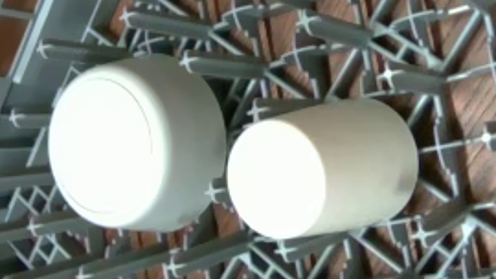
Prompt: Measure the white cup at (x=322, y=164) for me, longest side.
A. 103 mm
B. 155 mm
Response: A.

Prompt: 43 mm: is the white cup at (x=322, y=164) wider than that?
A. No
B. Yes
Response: B.

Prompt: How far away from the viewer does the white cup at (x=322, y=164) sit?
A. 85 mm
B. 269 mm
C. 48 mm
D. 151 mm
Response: B.

